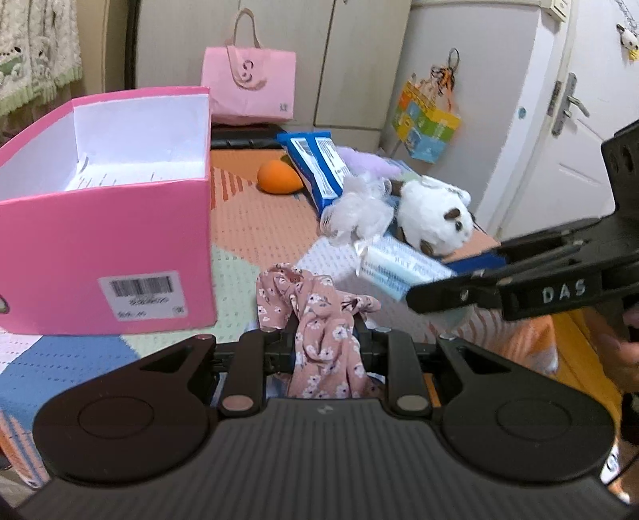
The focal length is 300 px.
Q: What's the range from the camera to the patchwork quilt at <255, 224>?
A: 296 mm
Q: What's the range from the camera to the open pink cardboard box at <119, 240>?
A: 123 mm
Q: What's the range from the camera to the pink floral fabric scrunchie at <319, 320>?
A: 117 mm
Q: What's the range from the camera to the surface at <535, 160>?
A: 736 mm
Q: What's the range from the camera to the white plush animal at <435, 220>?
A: 273 mm
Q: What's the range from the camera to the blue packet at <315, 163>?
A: 338 mm
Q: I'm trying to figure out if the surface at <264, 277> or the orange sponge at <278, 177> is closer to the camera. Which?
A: the surface at <264, 277>
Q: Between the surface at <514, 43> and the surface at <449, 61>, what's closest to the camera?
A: the surface at <514, 43>
